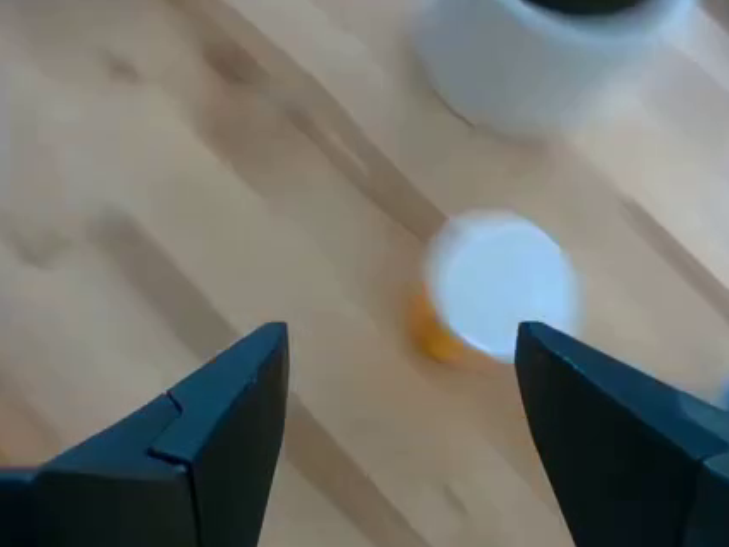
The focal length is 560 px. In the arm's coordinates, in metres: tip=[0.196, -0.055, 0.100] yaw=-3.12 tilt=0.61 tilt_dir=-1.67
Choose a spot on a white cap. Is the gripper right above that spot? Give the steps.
White cap: at (501, 278)
Where the gripper would land: (370, 379)
Gap right in the image ≈ 0.031 m
Gap up in the image ≈ 0.025 m
Image right, in the arm's axes = (cos(yaw), sin(yaw)) = (cos(-3.12), sin(-3.12)) = (-1.000, -0.022)
Image up, in the arm's axes = (-sin(yaw), cos(yaw)) = (0.022, -1.000)
Move = gap right × image right + gap up × image up = 0.031 × (-1.000, -0.022) + 0.025 × (0.022, -1.000) = (-0.030, -0.026) m
Target = tip + move = (0.196, -0.055) + (-0.030, -0.026) = (0.166, -0.081) m
Distance to move = √((-0.030)² + (-0.026)²) = 0.040 m
Lined up (within 0.02 m)? 0.040 ≥ 0.02, so no
